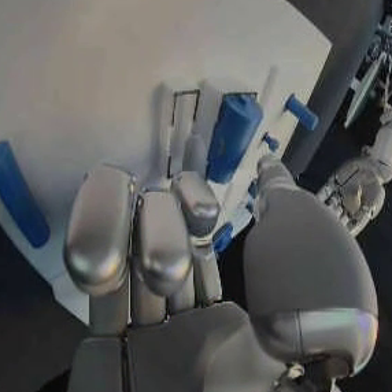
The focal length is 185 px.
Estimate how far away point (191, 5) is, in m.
0.080
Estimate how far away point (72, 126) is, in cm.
7.3
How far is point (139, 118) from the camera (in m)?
0.101
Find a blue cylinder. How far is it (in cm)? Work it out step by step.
Location: (232, 137)
Endpoints: (213, 131), (249, 142)
Apparent size = sqrt((249 - 213)^2 + (142 - 131)^2) = 38 px
Physical size ≈ 2.8 cm
Depth = focal length * physical size / apparent size = 185 * 2.8 / 38 = 13.6 cm
